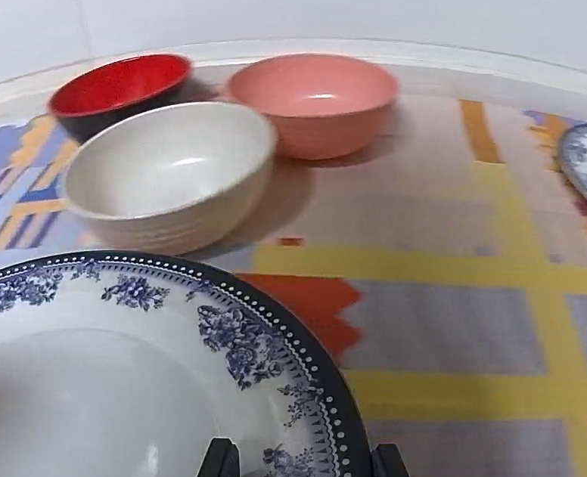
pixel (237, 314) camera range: 0.15 m
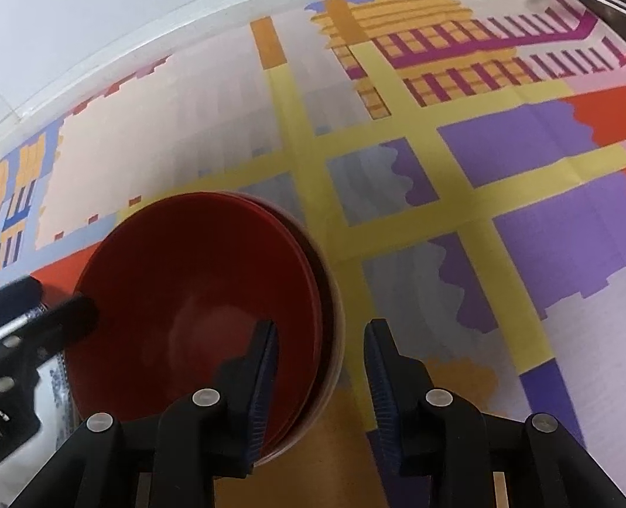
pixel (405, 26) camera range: 0.31 m
